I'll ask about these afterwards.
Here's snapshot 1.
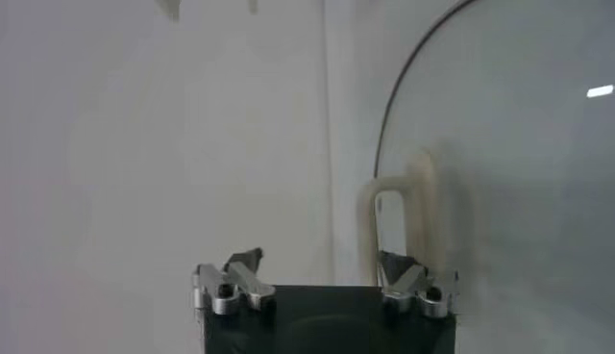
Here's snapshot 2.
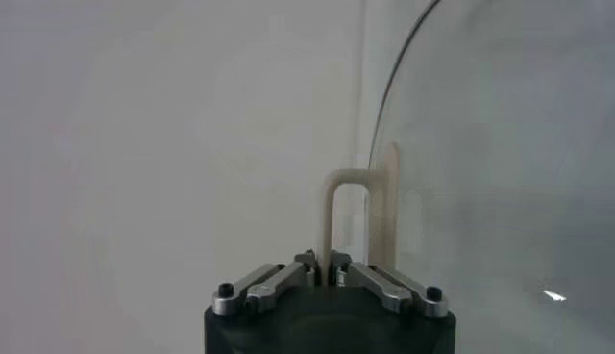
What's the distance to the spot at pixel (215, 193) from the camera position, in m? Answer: 0.556 m
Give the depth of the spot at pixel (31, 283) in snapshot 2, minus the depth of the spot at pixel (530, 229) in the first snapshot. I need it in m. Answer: 0.408 m
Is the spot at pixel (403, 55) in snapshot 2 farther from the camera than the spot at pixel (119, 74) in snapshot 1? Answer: Nope
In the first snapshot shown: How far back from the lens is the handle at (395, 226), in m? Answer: 0.302 m
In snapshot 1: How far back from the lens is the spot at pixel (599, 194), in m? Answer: 0.124 m
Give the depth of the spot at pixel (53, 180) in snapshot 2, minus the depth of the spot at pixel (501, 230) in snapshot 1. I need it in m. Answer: 0.370 m
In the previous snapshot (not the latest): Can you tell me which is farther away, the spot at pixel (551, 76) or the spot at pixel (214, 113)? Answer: The spot at pixel (214, 113)
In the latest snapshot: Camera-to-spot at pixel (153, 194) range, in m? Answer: 0.552 m
